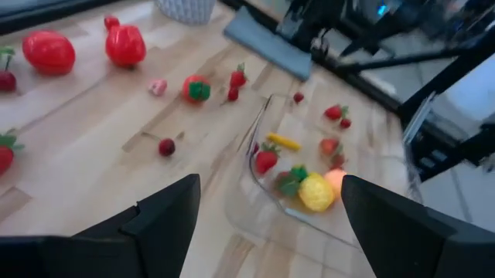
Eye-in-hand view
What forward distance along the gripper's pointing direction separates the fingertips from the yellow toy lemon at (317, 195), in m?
That'd be 0.220 m.
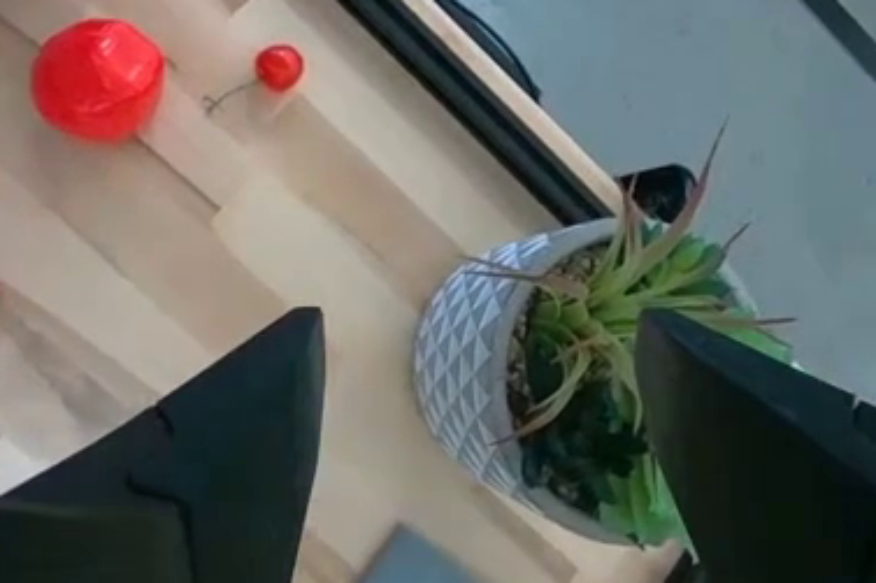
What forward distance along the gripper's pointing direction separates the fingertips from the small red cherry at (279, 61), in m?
That'd be 0.295 m.
